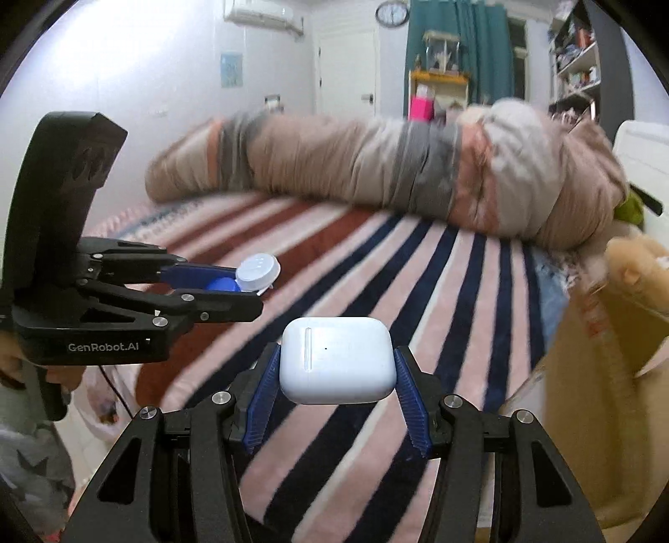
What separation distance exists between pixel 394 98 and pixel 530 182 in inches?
110.58

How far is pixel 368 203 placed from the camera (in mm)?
643

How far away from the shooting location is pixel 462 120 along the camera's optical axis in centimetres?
147.0

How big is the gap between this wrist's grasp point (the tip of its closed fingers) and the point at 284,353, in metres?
0.031

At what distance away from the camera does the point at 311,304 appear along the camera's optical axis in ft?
1.167

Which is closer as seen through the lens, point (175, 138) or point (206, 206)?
point (206, 206)

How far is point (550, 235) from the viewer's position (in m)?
0.453

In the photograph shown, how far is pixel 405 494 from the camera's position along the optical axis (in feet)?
0.517

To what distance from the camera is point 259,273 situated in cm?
15.8

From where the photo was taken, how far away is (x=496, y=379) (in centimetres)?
24.4

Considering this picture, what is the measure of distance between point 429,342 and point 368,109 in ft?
10.598

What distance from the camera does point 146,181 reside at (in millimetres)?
683

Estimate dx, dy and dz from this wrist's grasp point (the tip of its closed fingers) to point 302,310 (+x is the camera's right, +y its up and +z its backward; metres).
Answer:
(-0.044, 0.003, -0.218)

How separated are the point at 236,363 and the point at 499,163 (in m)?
0.596

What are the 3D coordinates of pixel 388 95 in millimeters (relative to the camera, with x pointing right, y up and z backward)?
(637, 2236, -2381)

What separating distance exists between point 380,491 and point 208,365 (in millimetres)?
228

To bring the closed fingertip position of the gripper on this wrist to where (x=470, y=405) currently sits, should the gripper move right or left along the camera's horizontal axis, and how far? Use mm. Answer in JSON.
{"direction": "right", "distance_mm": 44}

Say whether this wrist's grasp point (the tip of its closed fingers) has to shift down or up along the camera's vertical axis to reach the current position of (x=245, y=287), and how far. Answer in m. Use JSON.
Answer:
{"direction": "up", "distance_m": 0.035}

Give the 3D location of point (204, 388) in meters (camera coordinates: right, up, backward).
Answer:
(-0.143, -0.114, -0.242)

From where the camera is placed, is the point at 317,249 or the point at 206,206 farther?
the point at 206,206

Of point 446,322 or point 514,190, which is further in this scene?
point 514,190

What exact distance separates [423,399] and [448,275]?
38.0 cm

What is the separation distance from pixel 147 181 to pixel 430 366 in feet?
3.241

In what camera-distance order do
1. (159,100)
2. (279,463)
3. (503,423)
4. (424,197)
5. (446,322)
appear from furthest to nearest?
(159,100) > (424,197) > (446,322) > (279,463) > (503,423)

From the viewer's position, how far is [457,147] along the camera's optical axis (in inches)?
18.64

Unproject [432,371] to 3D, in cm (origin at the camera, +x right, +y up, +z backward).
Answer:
(11.1, -9.7, -26.4)

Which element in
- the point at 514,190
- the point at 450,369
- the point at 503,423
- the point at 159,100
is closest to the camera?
the point at 503,423
